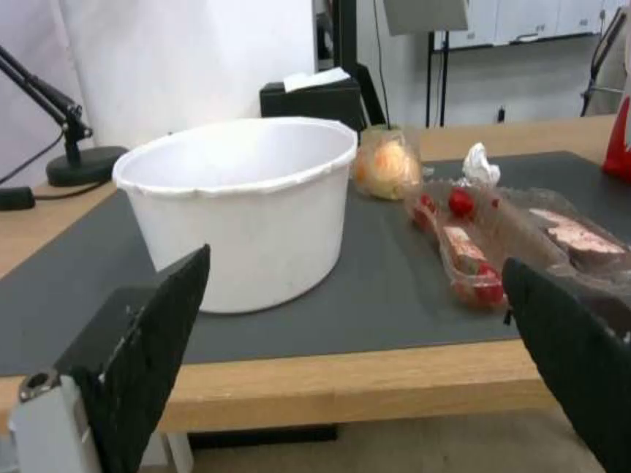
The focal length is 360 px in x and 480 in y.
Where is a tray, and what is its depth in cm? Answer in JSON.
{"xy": [532, 246], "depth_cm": 32.4}
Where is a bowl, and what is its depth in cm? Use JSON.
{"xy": [243, 207], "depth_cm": 26.5}
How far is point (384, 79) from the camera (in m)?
2.89
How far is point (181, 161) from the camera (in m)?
0.42
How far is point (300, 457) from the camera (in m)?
1.23
